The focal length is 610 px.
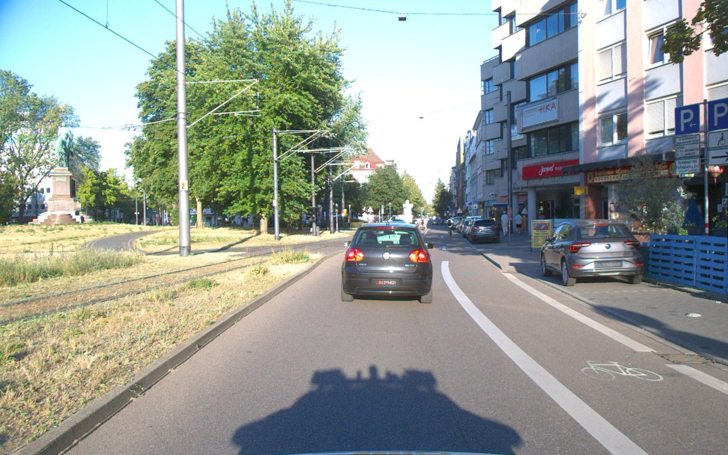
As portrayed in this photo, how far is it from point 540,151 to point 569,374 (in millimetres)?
42691

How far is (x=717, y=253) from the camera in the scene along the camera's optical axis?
1185 cm

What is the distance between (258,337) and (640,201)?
36.5ft

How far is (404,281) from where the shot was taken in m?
10.3

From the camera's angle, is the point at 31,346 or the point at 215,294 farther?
the point at 215,294

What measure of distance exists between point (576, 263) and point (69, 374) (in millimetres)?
11207

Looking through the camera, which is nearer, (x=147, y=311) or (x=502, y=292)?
(x=147, y=311)

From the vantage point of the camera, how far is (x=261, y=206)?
1754 inches

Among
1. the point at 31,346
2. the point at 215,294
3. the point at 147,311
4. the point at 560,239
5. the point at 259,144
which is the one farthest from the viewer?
the point at 259,144

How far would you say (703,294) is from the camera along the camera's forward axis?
1168 centimetres

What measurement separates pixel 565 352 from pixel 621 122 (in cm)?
2718

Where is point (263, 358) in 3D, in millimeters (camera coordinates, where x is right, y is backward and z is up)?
(-1186, -6826, -1435)

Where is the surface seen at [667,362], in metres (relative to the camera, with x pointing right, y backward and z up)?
(3.34, -6.86, -1.48)

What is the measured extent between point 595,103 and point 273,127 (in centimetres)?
2132

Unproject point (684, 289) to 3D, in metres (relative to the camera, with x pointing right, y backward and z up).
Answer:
(6.41, -12.45, -1.27)

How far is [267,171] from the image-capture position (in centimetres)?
4489

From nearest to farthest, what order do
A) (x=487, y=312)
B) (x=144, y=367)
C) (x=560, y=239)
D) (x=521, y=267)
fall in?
(x=144, y=367), (x=487, y=312), (x=560, y=239), (x=521, y=267)

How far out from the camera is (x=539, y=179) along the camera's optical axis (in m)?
44.5

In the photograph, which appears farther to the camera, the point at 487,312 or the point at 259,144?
the point at 259,144

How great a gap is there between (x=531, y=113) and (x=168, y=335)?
41.5 m

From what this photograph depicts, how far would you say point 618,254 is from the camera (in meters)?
13.6

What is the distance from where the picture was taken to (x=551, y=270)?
54.5 feet

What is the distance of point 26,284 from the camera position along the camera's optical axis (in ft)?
47.0
